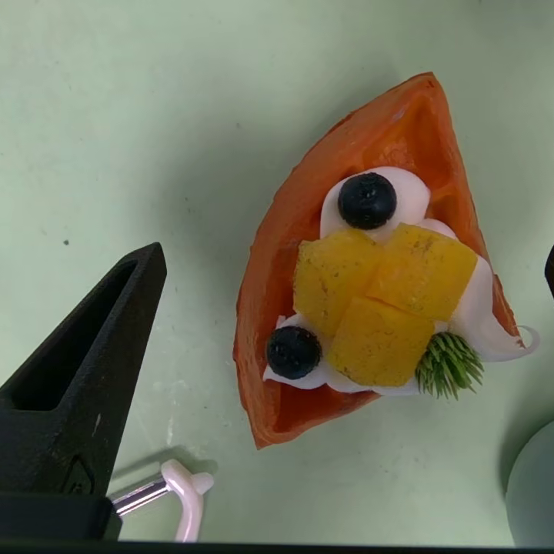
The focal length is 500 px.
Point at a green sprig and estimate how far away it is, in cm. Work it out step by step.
Position in the image: (448, 370)
Edges: (422, 356), (481, 379)
Span in pixels = √((481 - 422)² + (379 - 356)²) = 63 px
True span ≈ 1.5 cm
Distance = focal length × true span / span in pixels = 500 × 1.5 / 63 = 11.9 cm
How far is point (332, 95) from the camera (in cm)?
15.4
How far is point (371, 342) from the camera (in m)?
0.11
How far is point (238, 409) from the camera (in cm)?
16.7
